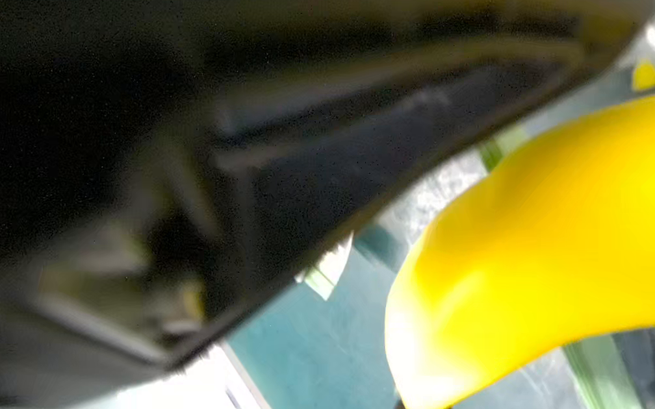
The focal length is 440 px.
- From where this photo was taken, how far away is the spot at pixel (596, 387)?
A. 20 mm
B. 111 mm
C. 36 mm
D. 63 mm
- B
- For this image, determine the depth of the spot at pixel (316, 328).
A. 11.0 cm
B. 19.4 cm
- B
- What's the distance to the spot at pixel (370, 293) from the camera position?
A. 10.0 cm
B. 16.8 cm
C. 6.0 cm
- B
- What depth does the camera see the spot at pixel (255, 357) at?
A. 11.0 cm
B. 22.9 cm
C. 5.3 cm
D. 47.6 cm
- B
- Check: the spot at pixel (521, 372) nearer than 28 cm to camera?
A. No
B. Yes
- B
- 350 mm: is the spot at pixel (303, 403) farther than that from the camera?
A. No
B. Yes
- A
